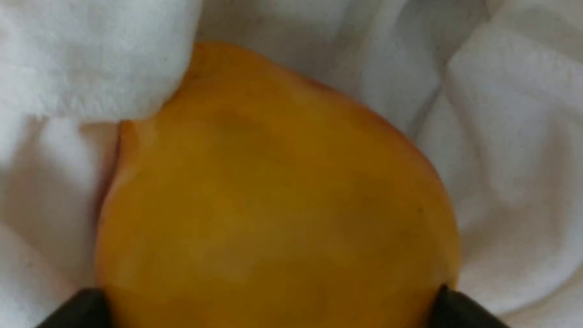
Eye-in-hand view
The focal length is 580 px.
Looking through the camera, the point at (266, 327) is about 9.8 cm away.
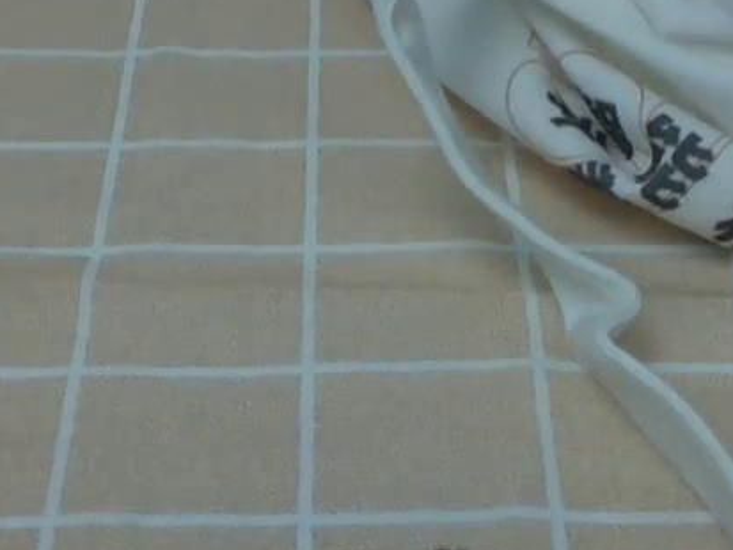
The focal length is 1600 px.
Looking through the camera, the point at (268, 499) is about 29.9 cm away.
